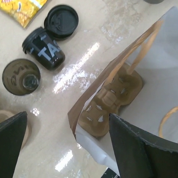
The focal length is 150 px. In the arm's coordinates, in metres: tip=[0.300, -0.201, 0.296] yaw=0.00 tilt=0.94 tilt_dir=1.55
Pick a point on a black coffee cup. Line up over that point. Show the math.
Black coffee cup: pixel (45, 52)
Where the gripper would land: (68, 107)
Error right in the picture ≈ -0.060 m
Error up in the picture ≈ 0.141 m
Picture right, in the arm's axes = (cos(yaw), sin(yaw)) = (cos(0.00), sin(0.00)) = (1.000, 0.000)
Picture up, in the arm's axes = (-sin(yaw), cos(yaw)) = (0.000, 1.000)
Move = error right * picture right + error up * picture up = -0.060 * (1.000, 0.000) + 0.141 * (0.000, 1.000) = (-0.060, 0.141) m
Goal = tip + move = (0.300, -0.201) + (-0.060, 0.141) = (0.240, -0.060) m
Length of the move = sqrt((-0.060)^2 + 0.141^2) = 0.153 m
Lined up before the move (within 0.02 m)? 0.153 >= 0.02, so no
